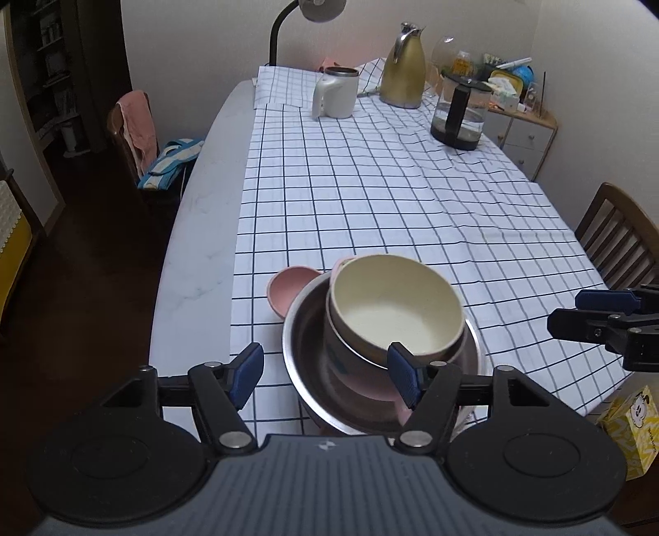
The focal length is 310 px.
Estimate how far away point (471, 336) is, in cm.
28.2
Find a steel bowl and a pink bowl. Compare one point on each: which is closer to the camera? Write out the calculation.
Steel bowl: pixel (305, 363), depth ≈ 26.3 cm
Pink bowl: pixel (284, 289), depth ≈ 33.5 cm
Compare the depths: 26.3 < 33.5
Closer: steel bowl
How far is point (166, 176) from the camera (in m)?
0.967
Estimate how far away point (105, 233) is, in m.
1.491
